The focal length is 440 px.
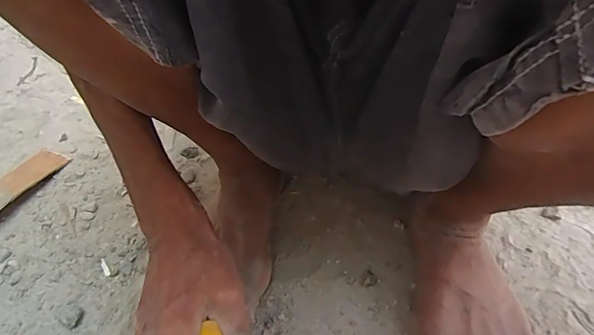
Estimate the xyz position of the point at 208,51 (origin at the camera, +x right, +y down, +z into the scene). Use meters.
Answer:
(-0.050, -0.063, 0.239)

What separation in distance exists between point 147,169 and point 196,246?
68 mm

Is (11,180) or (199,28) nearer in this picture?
(199,28)

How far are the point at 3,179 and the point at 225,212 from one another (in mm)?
315

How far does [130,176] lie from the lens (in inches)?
12.76

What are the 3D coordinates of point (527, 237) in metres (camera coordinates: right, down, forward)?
(0.229, 0.072, 0.489)

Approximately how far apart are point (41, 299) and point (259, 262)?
22.4 centimetres

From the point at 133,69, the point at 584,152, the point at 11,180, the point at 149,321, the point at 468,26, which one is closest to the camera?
the point at 468,26

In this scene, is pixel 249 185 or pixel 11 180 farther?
pixel 11 180

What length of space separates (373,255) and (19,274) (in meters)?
0.370

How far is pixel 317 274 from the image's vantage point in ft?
1.448

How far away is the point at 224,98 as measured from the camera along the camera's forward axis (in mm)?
269

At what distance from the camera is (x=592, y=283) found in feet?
1.490

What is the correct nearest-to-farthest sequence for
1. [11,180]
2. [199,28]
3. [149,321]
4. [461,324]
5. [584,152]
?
1. [584,152]
2. [199,28]
3. [149,321]
4. [461,324]
5. [11,180]

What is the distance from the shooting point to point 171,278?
0.291 meters

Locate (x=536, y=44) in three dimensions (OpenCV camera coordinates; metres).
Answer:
(0.073, -0.038, 0.152)

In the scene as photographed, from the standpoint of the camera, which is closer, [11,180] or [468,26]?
[468,26]

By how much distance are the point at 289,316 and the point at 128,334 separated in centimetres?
15.0

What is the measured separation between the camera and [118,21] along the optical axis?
0.206 meters

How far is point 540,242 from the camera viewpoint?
0.485 metres

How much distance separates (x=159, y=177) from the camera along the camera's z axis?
1.031ft

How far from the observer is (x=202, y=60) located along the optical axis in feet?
0.787

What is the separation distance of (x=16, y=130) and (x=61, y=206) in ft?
0.667
